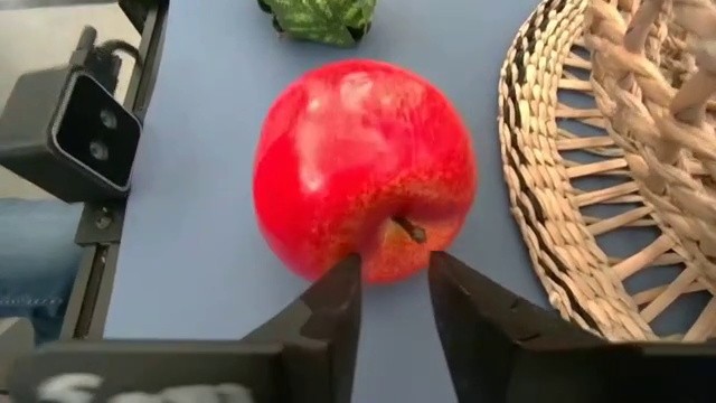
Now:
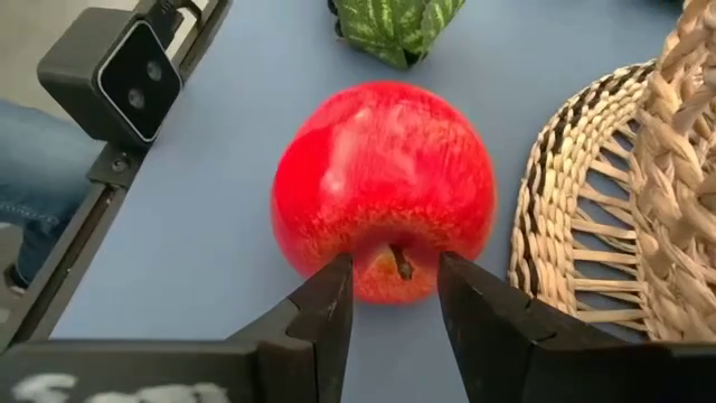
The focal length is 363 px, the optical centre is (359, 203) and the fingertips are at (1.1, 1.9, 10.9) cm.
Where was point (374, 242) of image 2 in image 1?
[377, 223]
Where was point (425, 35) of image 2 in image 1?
[363, 5]
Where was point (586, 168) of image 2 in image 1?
[555, 89]
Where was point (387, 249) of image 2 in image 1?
[392, 223]
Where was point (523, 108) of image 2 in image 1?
[474, 51]
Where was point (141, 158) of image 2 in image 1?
[122, 208]
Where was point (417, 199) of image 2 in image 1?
[399, 165]
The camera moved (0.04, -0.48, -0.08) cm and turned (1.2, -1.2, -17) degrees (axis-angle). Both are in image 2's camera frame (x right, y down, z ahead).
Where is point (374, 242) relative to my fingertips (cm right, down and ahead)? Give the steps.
In image 1: (377, 223)
Lens distortion: small
Without the rotation = (377, 223) rotated by (-1.2, 1.2, 17) degrees = (377, 236)
Disparity in y = 236 - 242 = -6 px, too small to triangulate
Estimated depth ≈ 11.2 cm
Right of the camera = (x - centre x) * depth / focal length = (374 - 359) * 11.2 / 363 = 0.5 cm
Down from the camera = (y - centre y) * depth / focal length = (242 - 203) * 11.2 / 363 = 1.2 cm
From the fingertips = (right, down, depth) - fingertips = (0.5, 1.2, 11.2) - (1.1, 1.9, 10.9) = (-0.6, -0.7, 0.3) cm
Would the fingertips close on that exact spot? yes
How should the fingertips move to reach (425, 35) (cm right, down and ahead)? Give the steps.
In image 1: (363, 5)
Lens distortion: small
Without the rotation = (363, 5) rotated by (-1.2, 1.2, 17) degrees = (427, 25)
Disparity in y = 25 - 35 = -10 px
Pixels from centre = 25 - 203 = -178 px
Depth = (focal length * move down - pixels from centre * move ahead) / disparity = (363 * (-0.48) - (-178) * (-0.08)) / (-10) = (-174.24 - 14.24) / (-10) = -188.48 / (-10) = 18.8 cm
Right of the camera = (x - centre x) * depth / focal length = (425 - 359) * 18.8 / 363 = 3.4 cm
Down from the camera = (y - centre y) * depth / focal length = (35 - 203) * 18.8 / 363 = -8.7 cm
From the fingertips = (right, down, depth) - fingertips = (3.4, -8.7, 18.8) - (1.1, 1.9, 10.9) = (2.3, -10.6, 7.9) cm
Would the fingertips close on that exact spot? no
